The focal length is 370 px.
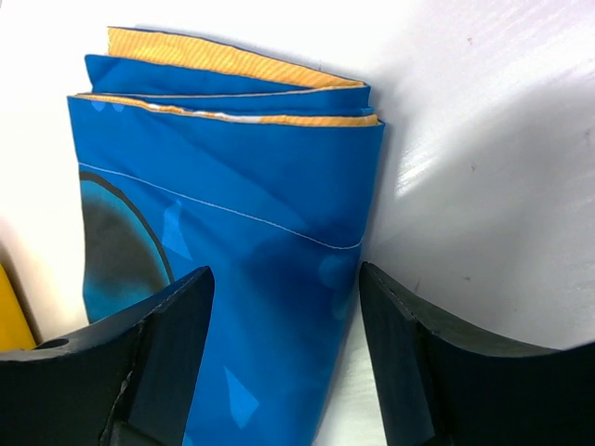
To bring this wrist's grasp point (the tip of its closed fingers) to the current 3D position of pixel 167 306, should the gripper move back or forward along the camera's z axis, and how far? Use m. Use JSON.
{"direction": "back", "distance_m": 0.049}

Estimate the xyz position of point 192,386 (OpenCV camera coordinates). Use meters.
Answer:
(-0.035, 0.053, 0.121)

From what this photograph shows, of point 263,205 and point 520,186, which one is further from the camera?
point 263,205

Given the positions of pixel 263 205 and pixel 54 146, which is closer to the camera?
pixel 263 205

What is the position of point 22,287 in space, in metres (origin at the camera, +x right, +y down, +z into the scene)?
(-0.330, 0.074, 0.433)

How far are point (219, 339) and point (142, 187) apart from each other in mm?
95

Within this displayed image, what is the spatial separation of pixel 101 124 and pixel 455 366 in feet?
0.752

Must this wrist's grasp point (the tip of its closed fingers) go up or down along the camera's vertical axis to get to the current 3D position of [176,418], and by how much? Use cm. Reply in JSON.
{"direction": "down", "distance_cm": 3.6}

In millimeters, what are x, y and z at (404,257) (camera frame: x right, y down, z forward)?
(41, 13, 144)

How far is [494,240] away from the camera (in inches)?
4.88

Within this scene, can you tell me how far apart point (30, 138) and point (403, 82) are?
0.354 meters

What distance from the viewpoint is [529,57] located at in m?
0.109

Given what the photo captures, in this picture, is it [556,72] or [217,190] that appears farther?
[217,190]

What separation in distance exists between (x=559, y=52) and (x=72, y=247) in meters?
0.364

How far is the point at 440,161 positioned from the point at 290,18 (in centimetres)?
8.9

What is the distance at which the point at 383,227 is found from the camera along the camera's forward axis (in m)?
0.147

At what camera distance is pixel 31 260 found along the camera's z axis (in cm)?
39.7

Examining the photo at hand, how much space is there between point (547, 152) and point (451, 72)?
40 mm

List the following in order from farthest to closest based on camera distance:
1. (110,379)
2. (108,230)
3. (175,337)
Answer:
1. (108,230)
2. (175,337)
3. (110,379)

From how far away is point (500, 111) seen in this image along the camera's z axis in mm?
116

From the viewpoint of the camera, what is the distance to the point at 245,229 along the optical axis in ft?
0.544

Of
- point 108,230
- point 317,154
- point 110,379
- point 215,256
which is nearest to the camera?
point 110,379

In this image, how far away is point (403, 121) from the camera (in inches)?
5.29

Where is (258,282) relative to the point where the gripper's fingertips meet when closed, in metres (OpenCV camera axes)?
(-0.013, 0.006, 0.018)

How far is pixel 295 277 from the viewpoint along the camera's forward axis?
15.8 centimetres

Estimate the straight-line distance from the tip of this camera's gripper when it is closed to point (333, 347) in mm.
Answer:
41

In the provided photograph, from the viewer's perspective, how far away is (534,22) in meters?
0.107
